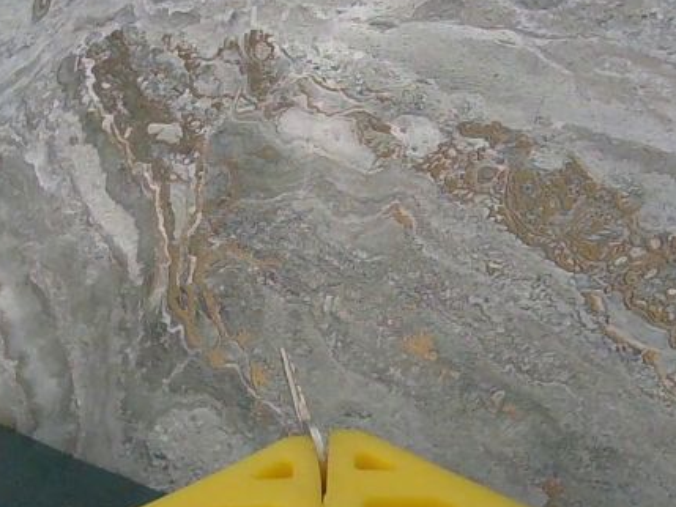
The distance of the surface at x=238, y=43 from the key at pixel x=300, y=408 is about 5.4 in.
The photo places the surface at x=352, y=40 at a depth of 8.2 in.
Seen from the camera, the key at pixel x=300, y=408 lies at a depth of 6.6 in.
